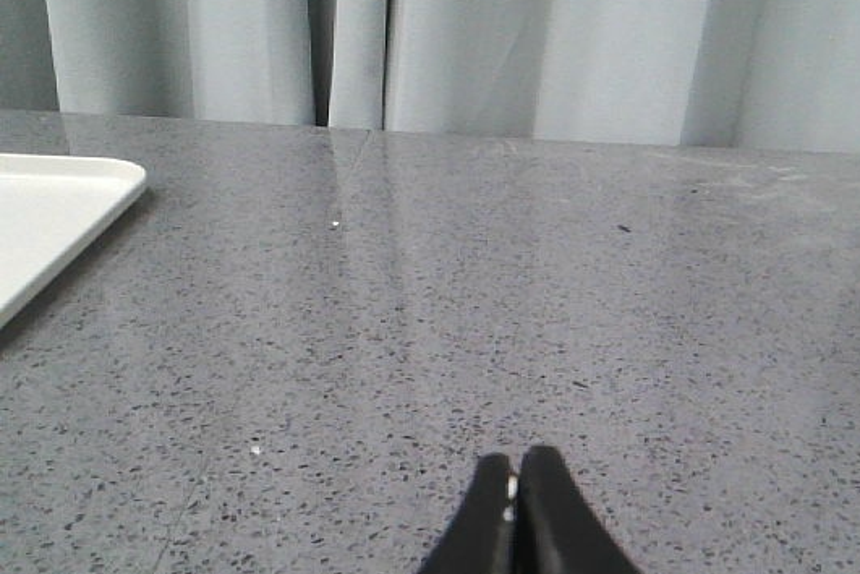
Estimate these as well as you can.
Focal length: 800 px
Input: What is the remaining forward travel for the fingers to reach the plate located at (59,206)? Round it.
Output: 31 centimetres
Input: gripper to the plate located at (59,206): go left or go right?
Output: left
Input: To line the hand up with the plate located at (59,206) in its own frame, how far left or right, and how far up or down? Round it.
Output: left 24 centimetres, then down 3 centimetres
